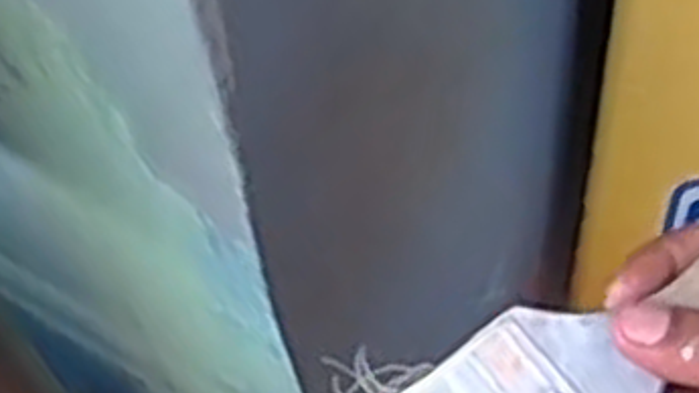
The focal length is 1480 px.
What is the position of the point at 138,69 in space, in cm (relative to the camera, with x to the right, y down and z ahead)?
(-9.0, -5.4, 64.9)

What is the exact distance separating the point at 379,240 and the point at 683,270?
508 millimetres

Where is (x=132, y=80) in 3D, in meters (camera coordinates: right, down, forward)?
(-0.094, -0.051, 0.662)

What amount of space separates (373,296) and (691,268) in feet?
1.765

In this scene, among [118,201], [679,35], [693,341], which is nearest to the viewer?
[693,341]

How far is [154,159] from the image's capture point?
2.366ft

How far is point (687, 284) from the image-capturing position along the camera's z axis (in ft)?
1.377

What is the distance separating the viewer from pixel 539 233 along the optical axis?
1095mm

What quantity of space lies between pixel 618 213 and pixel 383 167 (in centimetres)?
27.6

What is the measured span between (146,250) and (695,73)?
361 millimetres

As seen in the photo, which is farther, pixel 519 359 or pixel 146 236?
pixel 146 236

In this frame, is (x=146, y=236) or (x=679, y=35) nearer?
(x=146, y=236)

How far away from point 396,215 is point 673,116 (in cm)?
20.7

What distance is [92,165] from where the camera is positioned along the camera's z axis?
0.777 meters

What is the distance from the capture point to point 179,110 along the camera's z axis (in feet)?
2.151

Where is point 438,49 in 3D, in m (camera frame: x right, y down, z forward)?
(0.052, -0.086, 0.868)

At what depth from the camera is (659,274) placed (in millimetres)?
421

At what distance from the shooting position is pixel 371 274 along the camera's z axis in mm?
938

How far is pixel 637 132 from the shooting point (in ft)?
3.352

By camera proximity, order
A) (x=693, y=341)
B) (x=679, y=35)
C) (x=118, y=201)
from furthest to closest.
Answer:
(x=679, y=35), (x=118, y=201), (x=693, y=341)

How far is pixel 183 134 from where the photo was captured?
0.675m

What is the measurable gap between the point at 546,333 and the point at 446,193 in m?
0.568
